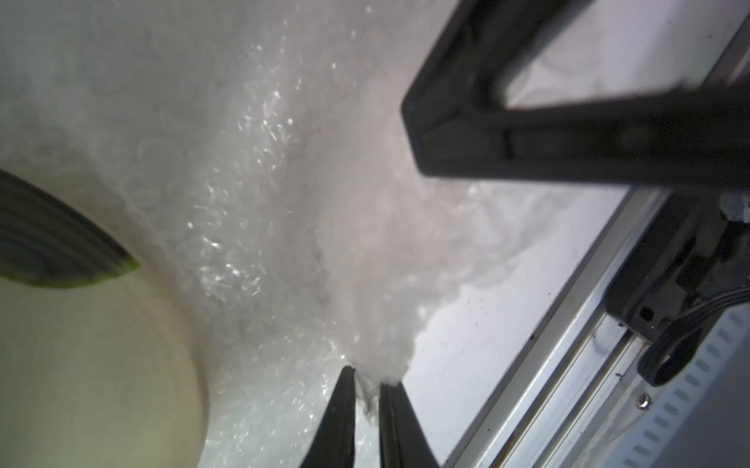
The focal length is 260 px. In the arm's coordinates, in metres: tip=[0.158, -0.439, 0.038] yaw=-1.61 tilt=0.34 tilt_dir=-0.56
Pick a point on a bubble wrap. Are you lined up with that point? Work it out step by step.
Bubble wrap: at (207, 121)
Where the gripper would land: (362, 337)
Offset right in the picture: about -0.053 m
Offset up in the picture: about 0.086 m
Picture right, in the arm's axes = (cos(yaw), sin(yaw)) = (cos(-1.61), sin(-1.61)) = (-0.039, -0.999)
Picture up, in the arm's axes = (-sin(yaw), cos(yaw)) = (0.999, -0.039)
Move = offset right * picture right + offset up * picture up = -0.053 * (-0.039, -0.999) + 0.086 * (0.999, -0.039) = (0.088, 0.050) m
Target = tip + move = (0.158, -0.439) + (0.088, 0.050) = (0.246, -0.389) m
Distance to move = sqrt(0.088^2 + 0.050^2) = 0.101 m
Lined up (within 0.02 m)? 0.101 >= 0.02, so no
